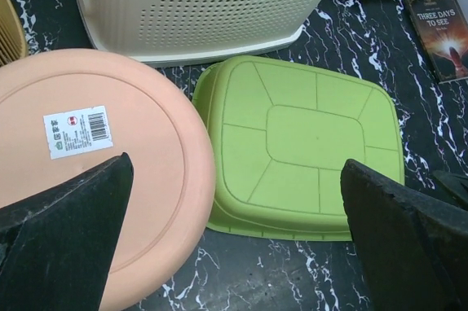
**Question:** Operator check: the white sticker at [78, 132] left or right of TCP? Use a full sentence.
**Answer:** The white sticker at [78, 132] is positioned to the gripper's left.

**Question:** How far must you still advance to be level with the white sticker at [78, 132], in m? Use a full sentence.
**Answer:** Projected onto the approach axis, the distance from the fingertips to the white sticker at [78, 132] comes to 0.077 m.

